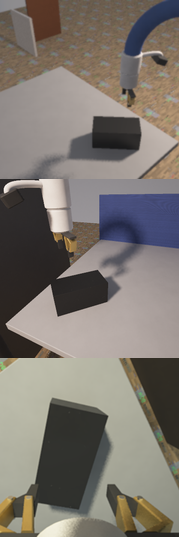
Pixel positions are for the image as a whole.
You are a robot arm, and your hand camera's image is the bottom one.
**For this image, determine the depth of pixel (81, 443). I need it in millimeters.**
277

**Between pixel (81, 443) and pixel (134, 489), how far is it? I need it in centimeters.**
23.5

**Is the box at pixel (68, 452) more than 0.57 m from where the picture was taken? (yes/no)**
no

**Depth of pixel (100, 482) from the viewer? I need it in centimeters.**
41.9

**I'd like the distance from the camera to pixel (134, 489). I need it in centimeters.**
44.3

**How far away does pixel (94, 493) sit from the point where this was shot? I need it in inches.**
16.9

